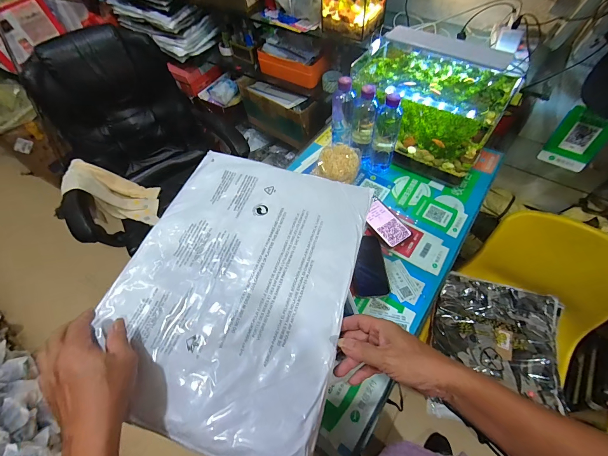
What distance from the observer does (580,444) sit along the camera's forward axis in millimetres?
272

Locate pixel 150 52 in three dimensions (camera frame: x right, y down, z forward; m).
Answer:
(-0.631, -0.721, 1.159)

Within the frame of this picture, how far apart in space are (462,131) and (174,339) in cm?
71.3

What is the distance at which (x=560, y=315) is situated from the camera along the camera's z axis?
35.81 inches

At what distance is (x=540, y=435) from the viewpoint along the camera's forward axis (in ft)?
0.94

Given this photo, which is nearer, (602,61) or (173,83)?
(602,61)

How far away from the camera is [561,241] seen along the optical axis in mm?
805

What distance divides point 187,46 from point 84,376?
1.51 metres

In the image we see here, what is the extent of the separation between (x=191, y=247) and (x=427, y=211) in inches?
22.59

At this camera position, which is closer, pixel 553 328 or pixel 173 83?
pixel 553 328

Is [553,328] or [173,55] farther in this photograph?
[173,55]

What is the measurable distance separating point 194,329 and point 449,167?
0.70 metres

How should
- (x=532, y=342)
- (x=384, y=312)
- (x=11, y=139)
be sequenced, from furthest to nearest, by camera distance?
(x=11, y=139) → (x=532, y=342) → (x=384, y=312)

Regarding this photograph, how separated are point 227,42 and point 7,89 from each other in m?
1.67

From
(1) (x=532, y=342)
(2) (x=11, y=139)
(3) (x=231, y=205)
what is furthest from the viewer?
(2) (x=11, y=139)

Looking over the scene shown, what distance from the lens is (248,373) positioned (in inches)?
14.20

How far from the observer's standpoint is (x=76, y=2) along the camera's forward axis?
61.74 inches

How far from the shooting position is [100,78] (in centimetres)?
110.2

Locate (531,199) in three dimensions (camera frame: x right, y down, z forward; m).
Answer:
(0.832, -0.103, 1.035)

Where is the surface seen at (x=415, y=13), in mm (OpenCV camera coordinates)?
(383, -734, 967)

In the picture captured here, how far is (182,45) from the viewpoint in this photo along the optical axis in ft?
4.40

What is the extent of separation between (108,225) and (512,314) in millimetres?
1654

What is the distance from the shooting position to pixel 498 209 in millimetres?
1105
